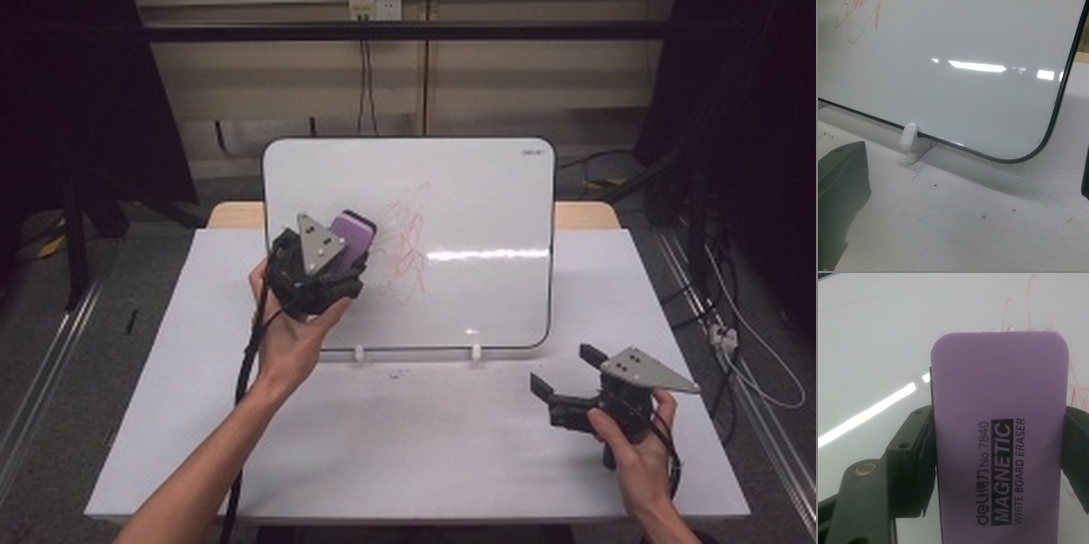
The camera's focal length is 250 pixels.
Query: Range to the purple eraser at (1000, 442)?
(a) 3.4 inches
(b) 1.6 inches
Result: a
Query: From where this photo was taken, how far away is the surface at (1032, 382)?
(a) 3.3 inches
(b) 1.6 inches
Result: a
Query: Please report the distance between the lens and the surface at (889, 316).
(a) 6.7 inches
(b) 23.8 inches
(c) 45.1 inches
(d) 12.6 inches
Result: a
Query: which one closer to camera, the surface at (827, 300) or the surface at (1072, 447)?
(a) the surface at (1072, 447)
(b) the surface at (827, 300)
Result: a
Query: What distance is the surface at (881, 419) from the camera at?
(a) 10.1 inches
(b) 6.4 inches
Result: b
Query: Tell me the distance from the viewpoint to the surface at (827, 485).
(a) 6.0 inches
(b) 11.3 inches
Result: a
Query: In three-dimensional space, how far apart are the surface at (827, 300) and the purple eraser at (1000, 442)?
(a) 3.4 inches
(b) 5.9 inches
(c) 1.9 inches
(d) 10.3 inches
Result: b
Query: Find the real distance, not the image one, between the surface at (881, 419) and the surface at (1032, 382).
(a) 4.3 inches
(b) 7.4 inches
Result: a
